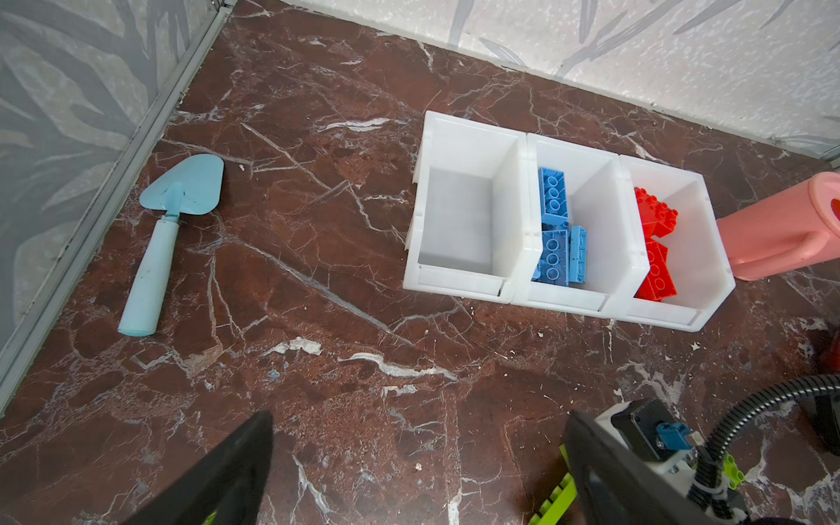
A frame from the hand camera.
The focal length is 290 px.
[request] To get the blue lego at [552, 183] sliding toward the pale blue trowel, which side of it do I hit, left or right, camera view?
[reply] right
[request] Someone told to hand over the left one of the pale blue trowel and the blue lego at [552, 183], as seen in this photo, gives the pale blue trowel. Was that wrong?
[reply] no
[request] If the photo were rotated 90 degrees clockwise, which would be further right: the lime green lego at [555, 505] or the pale blue trowel?
[reply] the pale blue trowel
